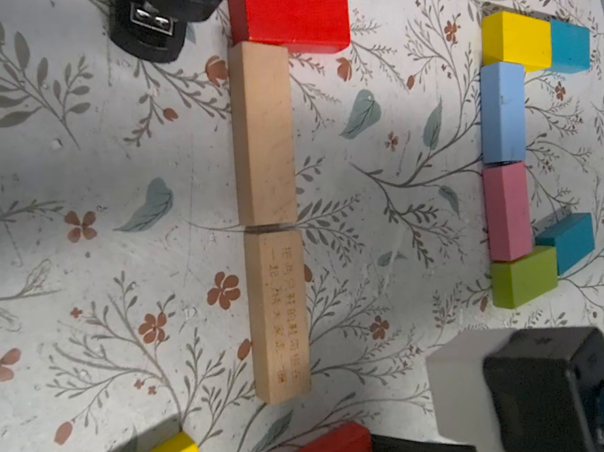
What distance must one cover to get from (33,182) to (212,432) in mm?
126

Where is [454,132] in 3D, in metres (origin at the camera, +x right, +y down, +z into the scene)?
(0.096, -0.056, 0.308)

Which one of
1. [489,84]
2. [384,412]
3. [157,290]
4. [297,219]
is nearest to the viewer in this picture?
[157,290]

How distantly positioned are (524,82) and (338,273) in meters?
0.190

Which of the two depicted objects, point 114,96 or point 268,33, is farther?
point 268,33

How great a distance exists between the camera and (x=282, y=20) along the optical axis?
20.9cm

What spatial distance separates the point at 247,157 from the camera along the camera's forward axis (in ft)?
0.662

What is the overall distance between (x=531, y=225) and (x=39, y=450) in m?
0.349

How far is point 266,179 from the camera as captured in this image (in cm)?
20.5

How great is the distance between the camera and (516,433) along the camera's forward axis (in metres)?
0.140

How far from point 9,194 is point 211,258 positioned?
8.4 centimetres

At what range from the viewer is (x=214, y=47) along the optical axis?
0.672 ft

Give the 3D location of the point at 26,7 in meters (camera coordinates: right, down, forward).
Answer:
(-0.100, -0.074, 0.160)

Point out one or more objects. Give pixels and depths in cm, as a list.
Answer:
- green block (523, 276): 33.2 cm
- plain wood block (263, 134): 20.4 cm
- tilted teal block (567, 242): 36.9 cm
- pink block (506, 210): 31.9 cm
- light blue block (503, 113): 31.6 cm

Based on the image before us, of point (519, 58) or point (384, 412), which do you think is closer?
point (384, 412)

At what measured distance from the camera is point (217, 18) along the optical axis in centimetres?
20.6

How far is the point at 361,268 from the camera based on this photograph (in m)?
0.260

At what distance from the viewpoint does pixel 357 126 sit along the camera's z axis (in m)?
0.258
